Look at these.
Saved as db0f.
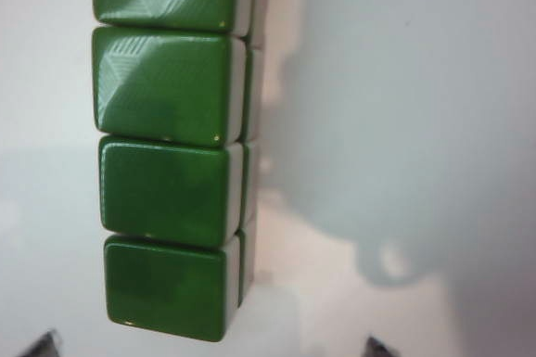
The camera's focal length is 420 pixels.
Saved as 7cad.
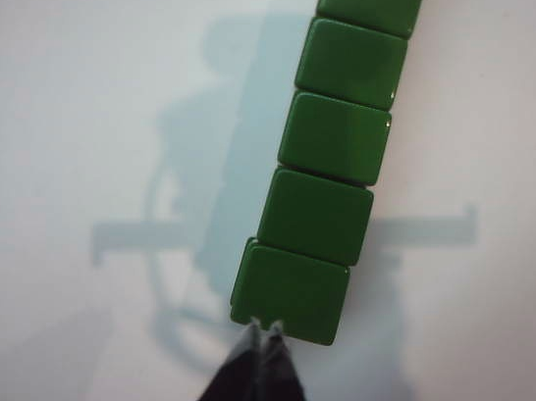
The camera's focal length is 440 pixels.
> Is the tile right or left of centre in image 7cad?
right
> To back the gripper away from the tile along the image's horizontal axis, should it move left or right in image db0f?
right
